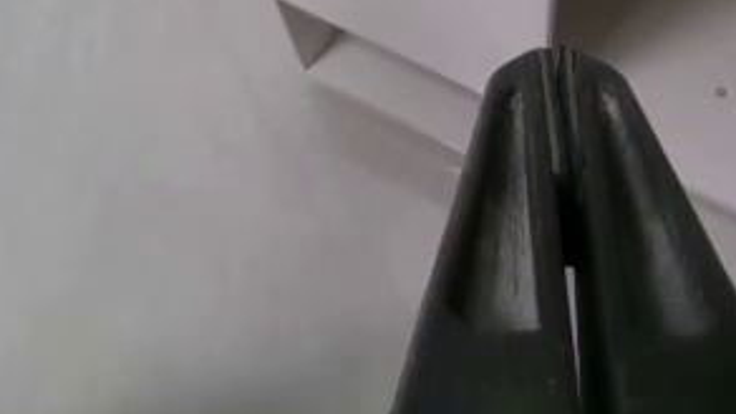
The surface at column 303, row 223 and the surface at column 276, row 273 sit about 5.9 centimetres from each other.
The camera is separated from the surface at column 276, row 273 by 88.1 centimetres.
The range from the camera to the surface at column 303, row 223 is 89.4 centimetres.
